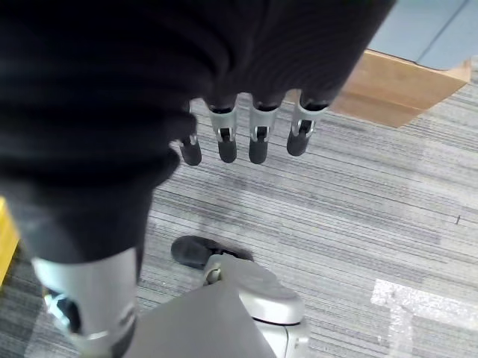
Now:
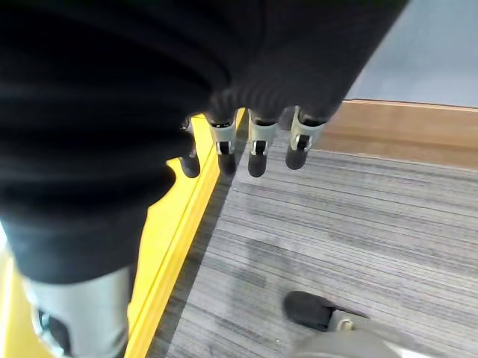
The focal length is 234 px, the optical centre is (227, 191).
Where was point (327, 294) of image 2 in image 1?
[215, 236]
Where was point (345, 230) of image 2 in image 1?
[239, 174]
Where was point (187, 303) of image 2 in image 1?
hidden
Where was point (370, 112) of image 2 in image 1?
hidden
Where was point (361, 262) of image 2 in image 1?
[249, 205]
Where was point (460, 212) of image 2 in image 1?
[340, 158]
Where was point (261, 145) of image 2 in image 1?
on the gripper
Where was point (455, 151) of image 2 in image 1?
[346, 98]
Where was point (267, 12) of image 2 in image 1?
on the gripper
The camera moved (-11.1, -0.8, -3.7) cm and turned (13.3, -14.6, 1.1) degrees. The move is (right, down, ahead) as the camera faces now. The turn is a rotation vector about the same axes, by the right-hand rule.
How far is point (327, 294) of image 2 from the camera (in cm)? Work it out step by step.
In image 1: (215, 236)
Lens distortion: small
Corrected for the turn = (215, 236) rotated by (-13.3, 14.6, -1.1) degrees = (279, 298)
Disparity in x = 279 - 327 = -48 px
Pixels from centre = 279 - 227 = 52 px
Depth = (focal length * move right - pixels from centre * move ahead) / disparity = (234 * (-11.1) - 52 * (-3.7)) / (-48) = (-2597.4 - (-192.4)) / (-48) = -2405 / (-48) = 50.1 cm
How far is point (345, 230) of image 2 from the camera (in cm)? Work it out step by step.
In image 1: (239, 174)
Lens distortion: small
Corrected for the turn = (239, 174) rotated by (-13.3, 14.6, -1.1) degrees = (302, 229)
Disparity in x = 302 - 345 = -43 px
Pixels from centre = 302 - 227 = 75 px
Depth = (focal length * move right - pixels from centre * move ahead) / disparity = (234 * (-11.1) - 75 * (-3.7)) / (-43) = (-2597.4 - (-277.5)) / (-43) = -2319.9 / (-43) = 54.0 cm
